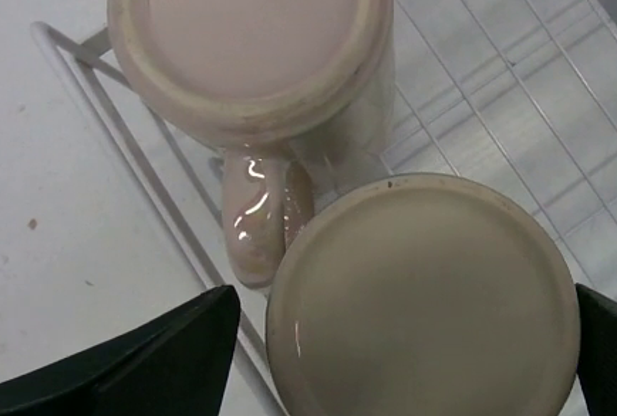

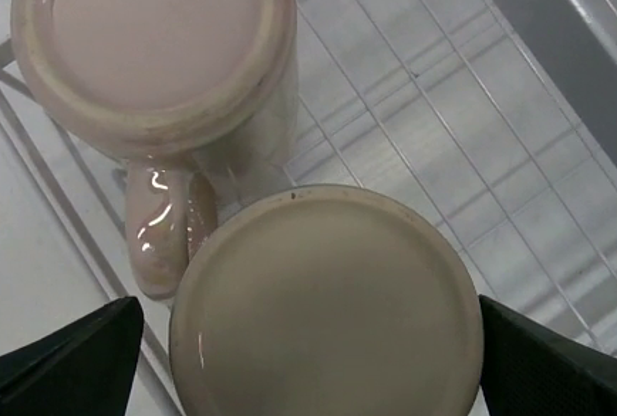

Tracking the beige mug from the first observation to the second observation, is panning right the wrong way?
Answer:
yes
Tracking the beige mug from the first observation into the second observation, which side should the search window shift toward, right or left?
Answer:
left
